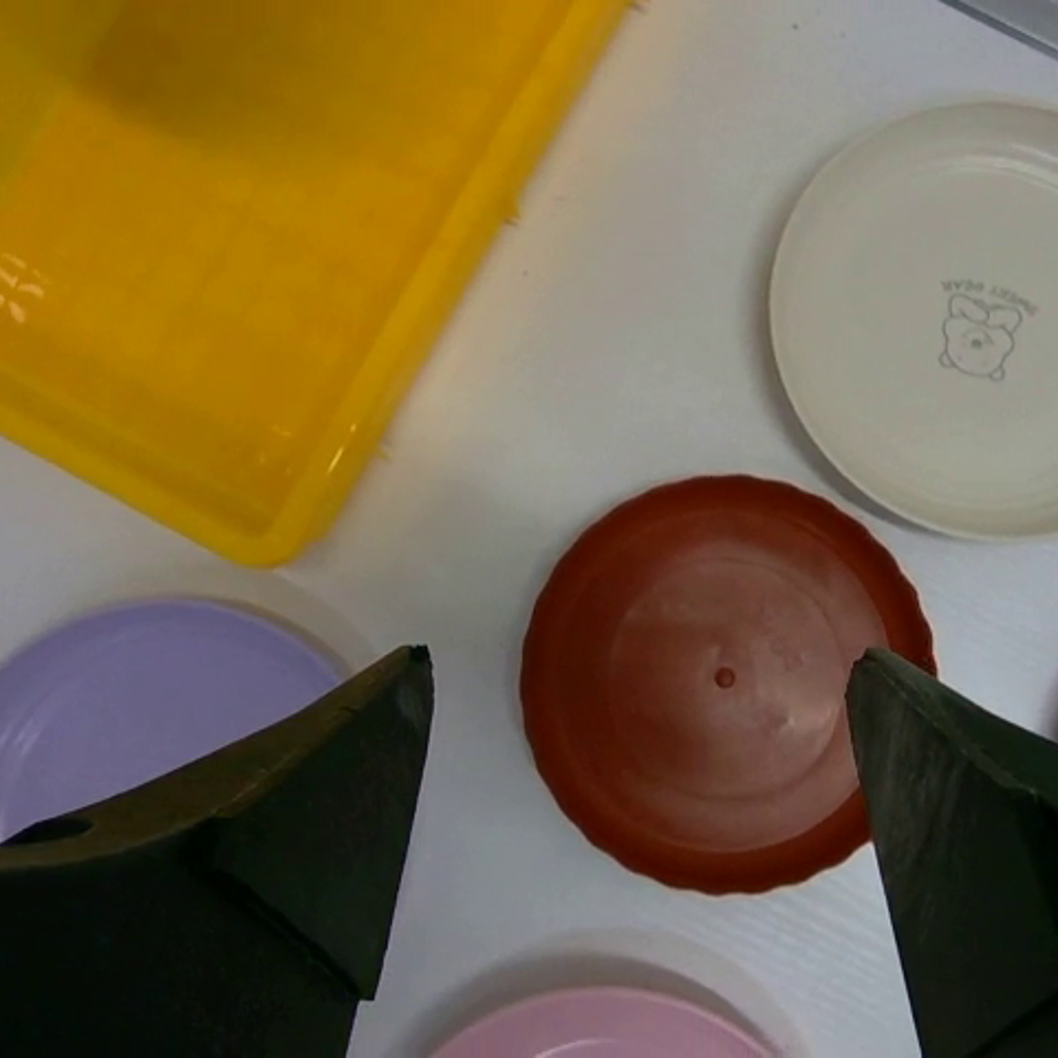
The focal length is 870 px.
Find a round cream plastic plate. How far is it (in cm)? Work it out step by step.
Position in the image: (999, 298)
Edges: (997, 102), (997, 536)
Size in the image = 536 - 102 = 434 px
Real size ~ 19.8 cm
Depth = focal length * real size / size in the image = 870 * 19.8 / 434 = 39.7 cm
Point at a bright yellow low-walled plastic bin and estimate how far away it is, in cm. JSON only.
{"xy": [221, 214], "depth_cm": 39.9}
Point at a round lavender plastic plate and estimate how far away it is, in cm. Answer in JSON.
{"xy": [137, 688], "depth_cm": 36.9}
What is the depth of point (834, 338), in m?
0.392
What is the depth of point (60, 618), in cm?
37.9
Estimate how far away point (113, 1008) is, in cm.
6.2
